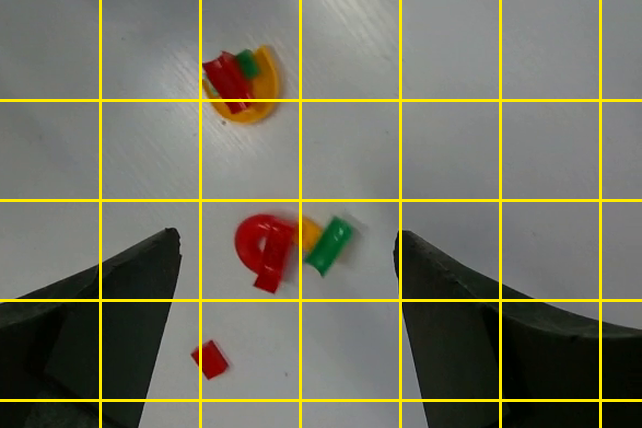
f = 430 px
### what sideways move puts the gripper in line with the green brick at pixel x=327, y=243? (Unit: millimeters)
Right: 21 millimeters.

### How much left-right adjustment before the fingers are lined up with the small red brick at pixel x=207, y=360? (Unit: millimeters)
Left: 63 millimeters.

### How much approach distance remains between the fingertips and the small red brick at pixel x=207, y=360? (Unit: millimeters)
21 millimeters.

